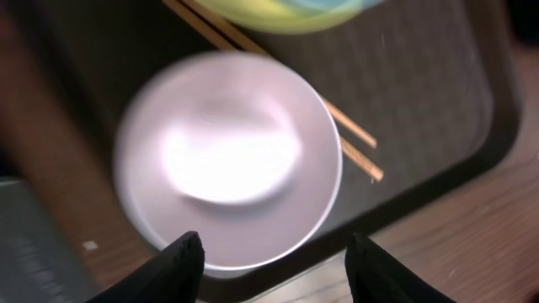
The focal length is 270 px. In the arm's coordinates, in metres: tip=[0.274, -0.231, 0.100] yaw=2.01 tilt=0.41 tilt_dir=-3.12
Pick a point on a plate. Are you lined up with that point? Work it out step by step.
Plate: at (229, 156)
Going straight down, the gripper lands at: (245, 186)
Offset right in the picture ≈ -0.010 m
Offset up in the picture ≈ 0.023 m
Picture right, in the arm's axes = (cos(yaw), sin(yaw)) = (cos(2.01), sin(2.01)) = (-0.425, 0.905)
Picture up, in the arm's axes = (-sin(yaw), cos(yaw)) = (-0.905, -0.425)
Move = offset right × picture right + offset up × picture up = -0.010 × (-0.425, 0.905) + 0.023 × (-0.905, -0.425) = (-0.017, -0.019) m
Target = tip + move = (0.274, -0.231) + (-0.017, -0.019) = (0.257, -0.250) m
Length of the move = √((-0.017)² + (-0.019)²) = 0.025 m
Lined up (within 0.02 m)? 0.025 ≥ 0.02, so no
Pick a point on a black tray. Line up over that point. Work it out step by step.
Black tray: at (414, 75)
Going straight down, the gripper lands at: (245, 186)
Offset right in the picture ≈ 0.131 m
Offset up in the picture ≈ 0.084 m
Picture right, in the arm's axes = (cos(yaw), sin(yaw)) = (cos(2.01), sin(2.01)) = (-0.425, 0.905)
Picture up, in the arm's axes = (-sin(yaw), cos(yaw)) = (-0.905, -0.425)
Move = offset right × picture right + offset up × picture up = 0.131 × (-0.425, 0.905) + 0.084 × (-0.905, -0.425) = (-0.132, 0.083) m
Target = tip + move = (0.274, -0.231) + (-0.132, 0.083) = (0.142, -0.148) m
Length of the move = √((-0.132)² + 0.083²) = 0.156 m
Lined up already (within 0.02 m)? 0.156 ≥ 0.02, so no
